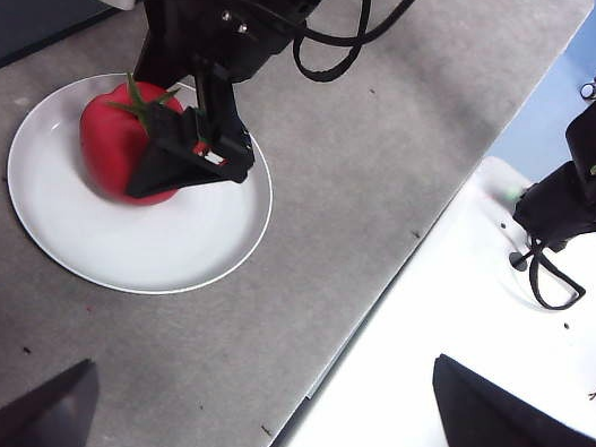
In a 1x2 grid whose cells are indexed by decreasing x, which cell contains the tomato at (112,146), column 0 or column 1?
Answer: column 1
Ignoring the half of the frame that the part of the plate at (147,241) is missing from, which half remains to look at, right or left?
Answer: left
